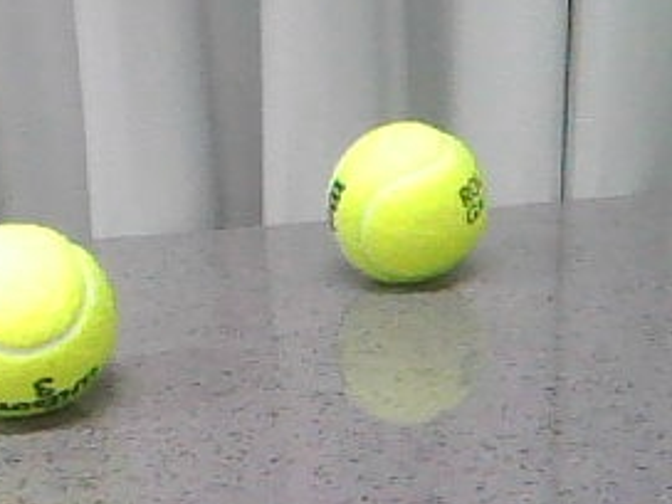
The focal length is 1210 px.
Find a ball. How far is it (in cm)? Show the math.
Location: (18, 319)
Endpoints: (17, 223), (17, 418)
Size in the image = 418 - 223 = 195 px
Physical size ≈ 6.7 cm
Distance = focal length · physical size / size in the image = 1210 · 6.7 / 195 = 41.6 cm
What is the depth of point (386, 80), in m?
0.644
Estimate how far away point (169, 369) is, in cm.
46.3
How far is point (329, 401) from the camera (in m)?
0.417
